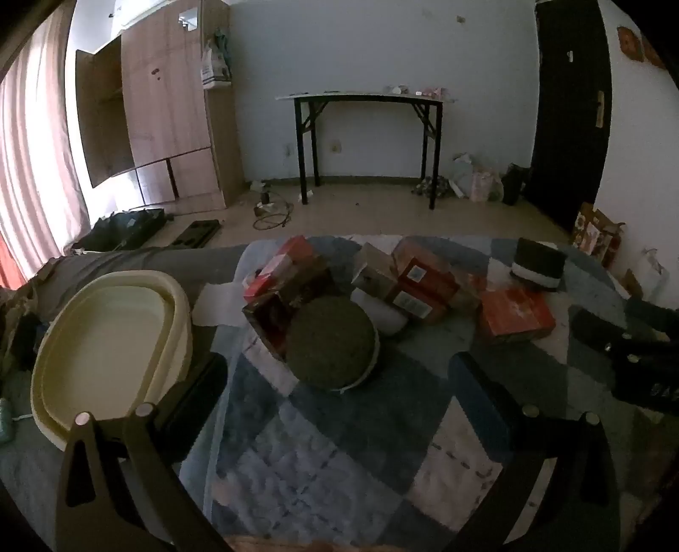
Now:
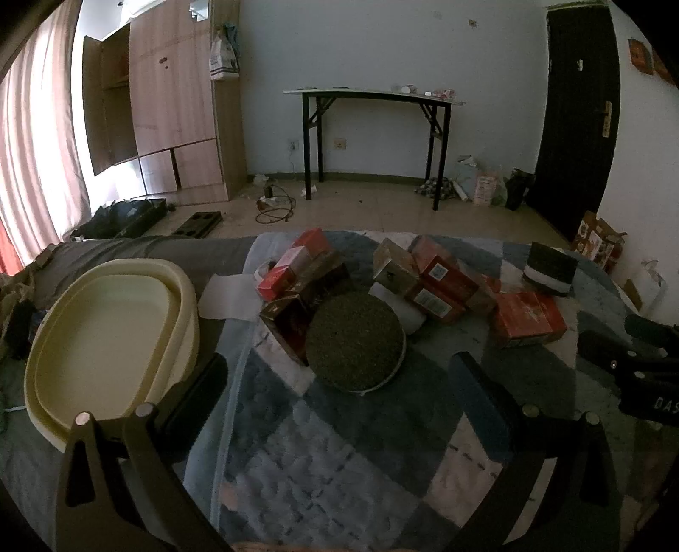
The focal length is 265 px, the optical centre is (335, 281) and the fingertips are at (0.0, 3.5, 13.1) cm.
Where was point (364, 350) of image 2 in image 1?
[340, 349]
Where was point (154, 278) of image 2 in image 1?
[150, 288]
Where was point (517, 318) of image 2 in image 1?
[503, 315]
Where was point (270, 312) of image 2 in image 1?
[254, 317]
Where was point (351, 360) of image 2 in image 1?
[329, 359]
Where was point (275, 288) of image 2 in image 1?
[258, 295]
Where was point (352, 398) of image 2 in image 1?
[335, 398]
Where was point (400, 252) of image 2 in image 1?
[380, 255]
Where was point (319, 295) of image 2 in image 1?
[303, 300]
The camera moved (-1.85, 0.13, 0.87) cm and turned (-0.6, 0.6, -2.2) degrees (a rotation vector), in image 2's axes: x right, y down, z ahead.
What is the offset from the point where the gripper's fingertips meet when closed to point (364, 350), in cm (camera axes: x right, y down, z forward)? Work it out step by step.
Same point in image 1: (340, 349)
Lens distortion: small
Without the rotation = (340, 349) rotated by (0.6, -0.6, 2.2) degrees = (335, 346)
Shift in x = 335 - 364 = -29 px
Pixels from centre = 335 - 335 = 0 px
Depth = (focal length × move right - pixels from centre × move ahead) / shift = (265 × (-1.85) - 0 × 0.87) / (-29) = (-490.25 - 0) / (-29) = -490.25 / (-29) = 16.9 cm
Right of the camera = (x - centre x) × depth / focal length = (364 - 335) × 16.9 / 265 = 1.8 cm
Down from the camera = (y - centre y) × depth / focal length = (350 - 281) × 16.9 / 265 = 4.4 cm
Offset = (right, down, depth) - fingertips = (1.8, 4.4, 16.9) - (0.0, 3.5, 13.1) = (1.8, 0.9, 3.8) cm
If I closed now, would that point be between the fingertips? no
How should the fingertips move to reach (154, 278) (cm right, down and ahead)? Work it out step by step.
Same point in image 1: (150, 288)
Lens distortion: too large to triangulate
Depth ≈ 26.7 cm
Right of the camera ≈ -22.0 cm
Down from the camera ≈ -0.4 cm
Offset = (right, down, depth) - fingertips = (-22.0, -0.4, 26.7) - (0.0, 3.5, 13.1) = (-22.0, -3.9, 13.6) cm
If I closed now, would that point be between the fingertips? no
